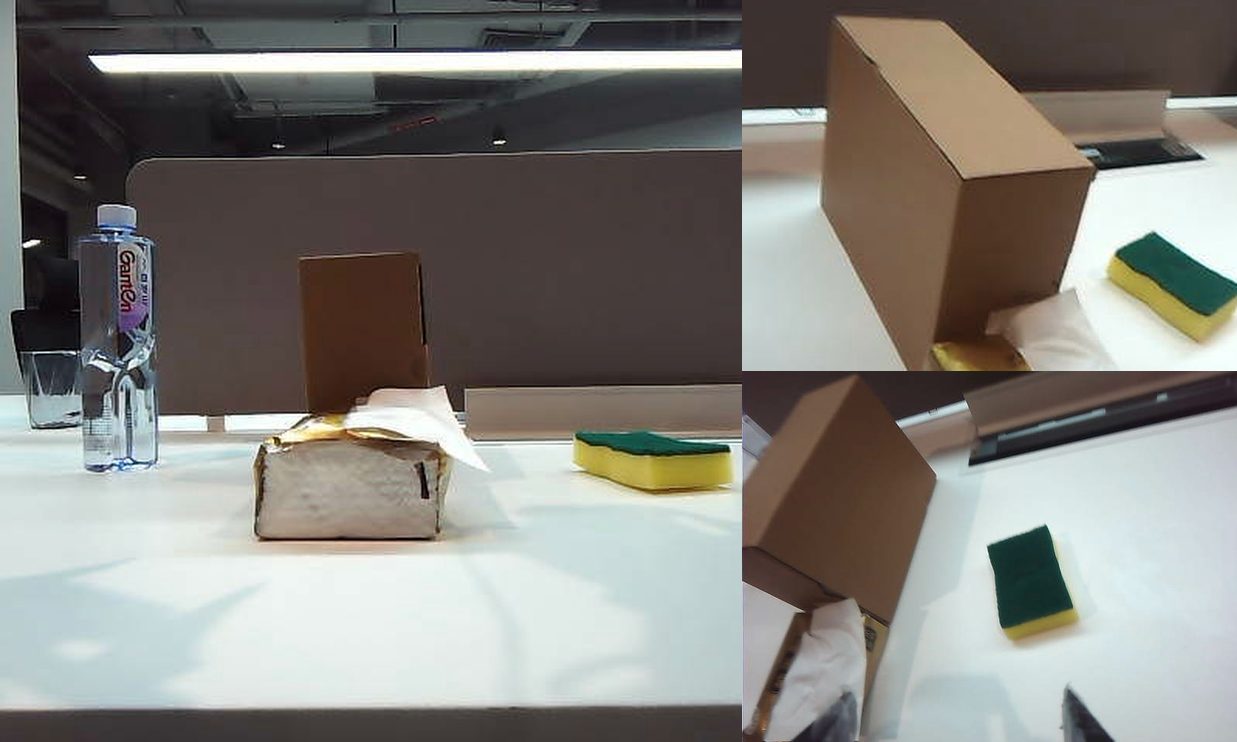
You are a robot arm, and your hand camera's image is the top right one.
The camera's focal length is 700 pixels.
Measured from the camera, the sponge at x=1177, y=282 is 59.4 cm away.
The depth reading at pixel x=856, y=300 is 53.8 cm.
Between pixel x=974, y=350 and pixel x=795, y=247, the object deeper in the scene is pixel x=795, y=247.
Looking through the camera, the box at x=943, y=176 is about 40.0 cm away.
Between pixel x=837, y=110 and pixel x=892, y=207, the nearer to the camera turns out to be pixel x=892, y=207.
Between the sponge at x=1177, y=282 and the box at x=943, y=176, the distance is 28.4 cm.
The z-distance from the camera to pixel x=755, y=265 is 55.2 cm.
